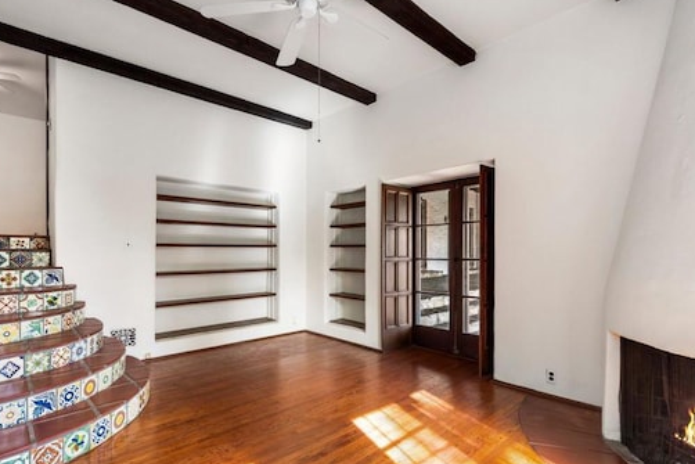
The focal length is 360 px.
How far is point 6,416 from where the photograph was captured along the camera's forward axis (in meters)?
1.83

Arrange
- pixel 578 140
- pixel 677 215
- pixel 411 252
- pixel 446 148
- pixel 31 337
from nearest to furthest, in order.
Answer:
pixel 677 215 < pixel 31 337 < pixel 578 140 < pixel 446 148 < pixel 411 252

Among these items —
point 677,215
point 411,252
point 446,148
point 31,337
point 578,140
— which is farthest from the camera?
point 411,252

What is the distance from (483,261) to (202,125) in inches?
140

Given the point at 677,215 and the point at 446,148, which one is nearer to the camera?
the point at 677,215

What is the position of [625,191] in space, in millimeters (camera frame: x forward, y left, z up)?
(2880, -1993, 276)

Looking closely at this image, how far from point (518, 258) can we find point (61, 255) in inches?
168

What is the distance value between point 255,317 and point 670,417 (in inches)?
169

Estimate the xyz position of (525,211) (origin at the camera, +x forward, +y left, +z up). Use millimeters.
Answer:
(3384, -1540, 167)

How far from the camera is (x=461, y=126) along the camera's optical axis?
152 inches

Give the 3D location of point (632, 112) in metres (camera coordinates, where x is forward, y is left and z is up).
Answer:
(2.89, -2.02, 0.84)

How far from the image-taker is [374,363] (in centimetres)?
398

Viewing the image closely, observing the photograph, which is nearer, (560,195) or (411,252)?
(560,195)

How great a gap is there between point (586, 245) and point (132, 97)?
4.53m

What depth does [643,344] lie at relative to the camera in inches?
89.9

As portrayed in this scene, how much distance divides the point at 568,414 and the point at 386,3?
338 centimetres

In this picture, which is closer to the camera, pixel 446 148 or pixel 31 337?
pixel 31 337

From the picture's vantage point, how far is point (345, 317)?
5.29 meters

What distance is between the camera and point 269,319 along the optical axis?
5090mm

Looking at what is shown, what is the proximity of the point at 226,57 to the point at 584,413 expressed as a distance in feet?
14.5

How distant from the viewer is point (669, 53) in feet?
7.94

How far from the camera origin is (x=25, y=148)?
503cm

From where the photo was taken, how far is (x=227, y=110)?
462cm
